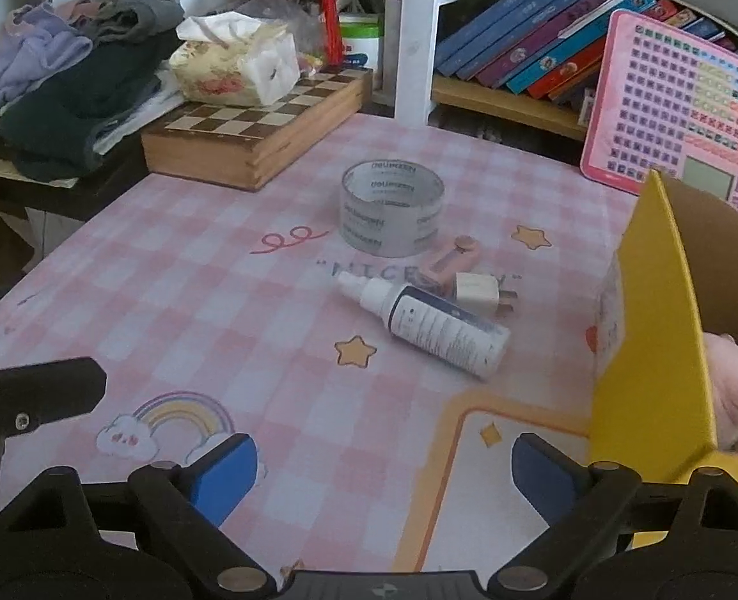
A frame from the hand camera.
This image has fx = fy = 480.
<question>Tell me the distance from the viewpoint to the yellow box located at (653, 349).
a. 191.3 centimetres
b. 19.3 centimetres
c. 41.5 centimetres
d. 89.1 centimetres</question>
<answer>b. 19.3 centimetres</answer>
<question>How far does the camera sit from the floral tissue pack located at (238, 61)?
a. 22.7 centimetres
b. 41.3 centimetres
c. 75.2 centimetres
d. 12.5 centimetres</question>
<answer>b. 41.3 centimetres</answer>
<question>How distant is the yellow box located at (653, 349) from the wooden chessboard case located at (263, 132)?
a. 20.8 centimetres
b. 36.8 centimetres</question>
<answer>b. 36.8 centimetres</answer>
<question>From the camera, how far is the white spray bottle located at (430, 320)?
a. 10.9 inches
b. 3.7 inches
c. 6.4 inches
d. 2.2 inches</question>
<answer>a. 10.9 inches</answer>
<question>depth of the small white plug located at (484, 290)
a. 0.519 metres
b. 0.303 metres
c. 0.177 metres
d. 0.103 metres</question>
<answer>b. 0.303 metres</answer>
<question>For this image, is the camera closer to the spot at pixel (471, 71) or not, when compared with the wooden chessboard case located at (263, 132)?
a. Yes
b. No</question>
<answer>b. No</answer>
